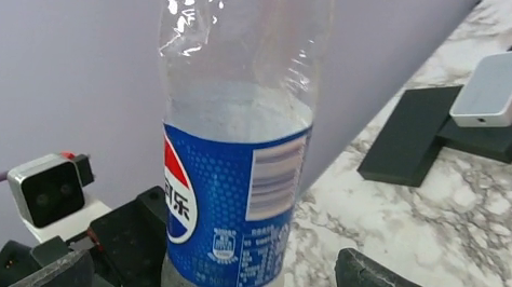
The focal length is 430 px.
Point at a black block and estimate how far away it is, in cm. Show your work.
Position in the image: (402, 154)
Endpoints: (386, 181), (441, 87)
Span in the image = √((441 − 386)² + (181 − 87)²) = 109 px
Physical span ≈ 16.3 cm
Depth = focal length × physical span / span in the image = 430 × 16.3 / 109 = 64.3 cm
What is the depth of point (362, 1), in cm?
69.1
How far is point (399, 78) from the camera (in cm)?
76.7
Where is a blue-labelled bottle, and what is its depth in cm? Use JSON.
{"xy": [245, 19], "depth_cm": 14.0}
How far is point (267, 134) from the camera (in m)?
0.148
